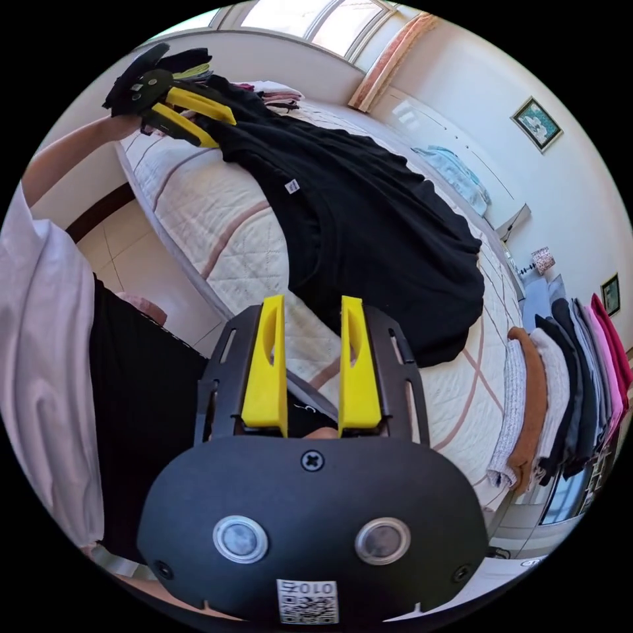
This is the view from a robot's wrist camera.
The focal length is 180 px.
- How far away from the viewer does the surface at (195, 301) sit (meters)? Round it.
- 0.73 m, roughly.
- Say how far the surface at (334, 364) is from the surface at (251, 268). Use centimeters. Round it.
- I'd say 14 cm.
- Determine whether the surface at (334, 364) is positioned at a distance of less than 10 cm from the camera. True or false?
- false
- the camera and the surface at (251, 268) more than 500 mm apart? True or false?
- false
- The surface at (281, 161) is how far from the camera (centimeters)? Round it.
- Close to 22 cm.
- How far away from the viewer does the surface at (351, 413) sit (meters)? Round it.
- Its depth is about 0.06 m.
